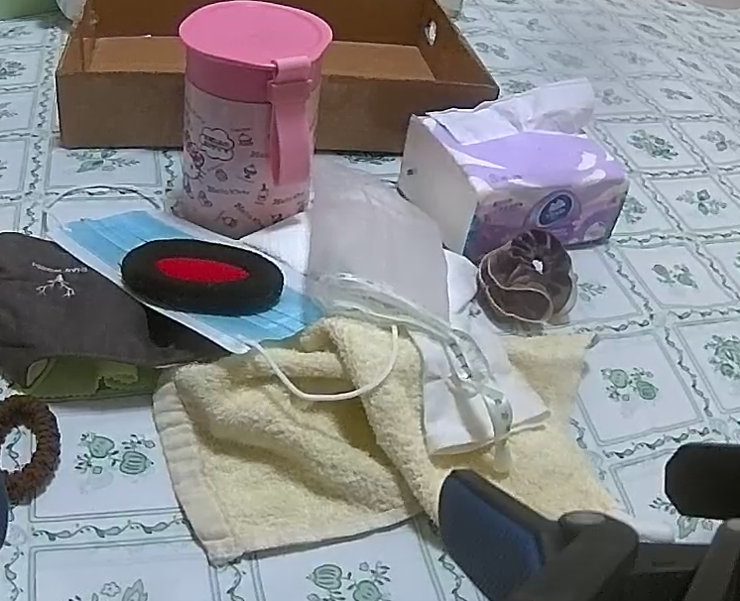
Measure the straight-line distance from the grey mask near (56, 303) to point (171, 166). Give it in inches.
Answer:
7.7 in
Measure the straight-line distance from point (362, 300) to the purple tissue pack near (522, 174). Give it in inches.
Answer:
6.7 in
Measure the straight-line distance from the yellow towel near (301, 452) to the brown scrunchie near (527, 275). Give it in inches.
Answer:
7.3 in
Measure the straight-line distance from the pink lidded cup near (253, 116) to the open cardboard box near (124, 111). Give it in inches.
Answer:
5.8 in
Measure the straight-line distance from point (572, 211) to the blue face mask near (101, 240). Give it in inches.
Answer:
12.3 in
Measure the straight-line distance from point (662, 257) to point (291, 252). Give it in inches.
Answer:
11.6 in
